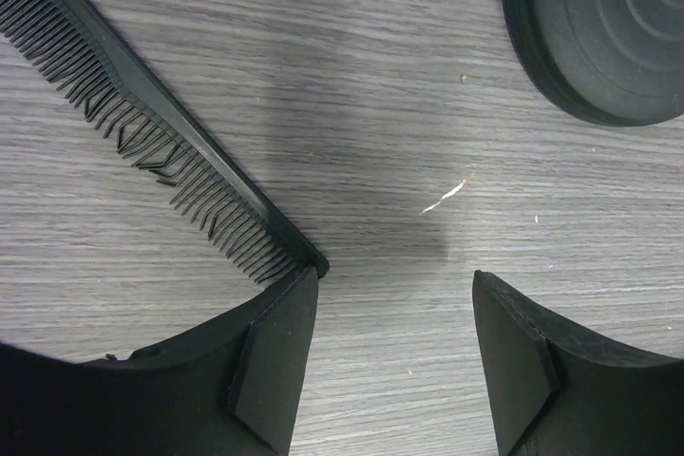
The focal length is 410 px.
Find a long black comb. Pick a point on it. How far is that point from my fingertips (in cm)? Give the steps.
Where the fingertips would meet: at (392, 279), depth ≈ 14.9 cm
Long black comb: at (58, 30), depth ≈ 11.4 cm
Forward = object depth - fingertip depth = 11.4 - 14.9 = -3.5 cm
Right of the fingertips ≈ -9.3 cm
Down from the fingertips ≈ -7.4 cm
Total distance = √(forward² + right² + down²) = √((-3.5)² + (-9.3)² + (-7.4)²) = 12.4 cm
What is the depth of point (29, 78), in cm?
11.6
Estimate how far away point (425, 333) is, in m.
0.176
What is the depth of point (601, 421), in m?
0.057
